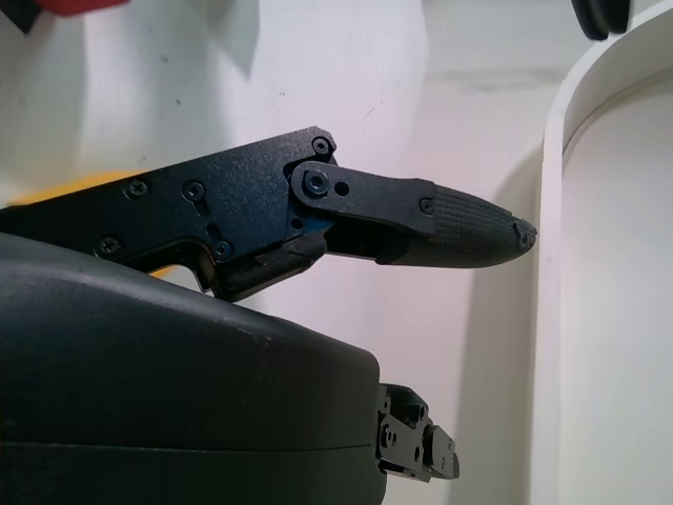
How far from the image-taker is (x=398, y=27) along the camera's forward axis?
2.042 feet

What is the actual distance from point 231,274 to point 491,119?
780 millimetres

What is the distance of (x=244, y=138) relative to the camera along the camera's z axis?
12.62 inches

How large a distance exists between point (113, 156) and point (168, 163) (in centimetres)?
3.9

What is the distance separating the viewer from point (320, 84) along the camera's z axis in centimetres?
42.2

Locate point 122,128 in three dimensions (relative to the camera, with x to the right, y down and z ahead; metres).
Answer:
(-0.122, -0.068, 0.225)

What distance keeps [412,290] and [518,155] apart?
12.48 inches

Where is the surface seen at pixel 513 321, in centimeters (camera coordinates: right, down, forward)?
(26.0, 10.5, 63.4)

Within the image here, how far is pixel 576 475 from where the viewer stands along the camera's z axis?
1.731 ft

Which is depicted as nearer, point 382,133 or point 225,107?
point 225,107

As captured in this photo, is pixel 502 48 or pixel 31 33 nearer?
pixel 31 33

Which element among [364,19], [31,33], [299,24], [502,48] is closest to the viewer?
[31,33]

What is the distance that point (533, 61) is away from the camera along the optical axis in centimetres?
77.6

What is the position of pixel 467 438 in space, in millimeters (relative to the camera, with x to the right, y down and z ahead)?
(176, 265, 590)

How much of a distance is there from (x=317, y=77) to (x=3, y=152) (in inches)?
11.86

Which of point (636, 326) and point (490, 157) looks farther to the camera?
point (490, 157)

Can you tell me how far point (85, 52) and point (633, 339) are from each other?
67.3 cm

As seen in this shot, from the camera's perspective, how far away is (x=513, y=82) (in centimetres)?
77.2

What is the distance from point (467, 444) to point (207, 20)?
0.594 metres

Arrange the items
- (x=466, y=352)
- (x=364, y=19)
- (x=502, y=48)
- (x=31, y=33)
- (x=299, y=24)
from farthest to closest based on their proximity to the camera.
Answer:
(x=502, y=48)
(x=466, y=352)
(x=364, y=19)
(x=299, y=24)
(x=31, y=33)

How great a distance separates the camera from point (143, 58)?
23.5 centimetres

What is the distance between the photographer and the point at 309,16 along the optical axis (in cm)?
39.7

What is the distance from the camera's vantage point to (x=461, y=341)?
0.639 metres
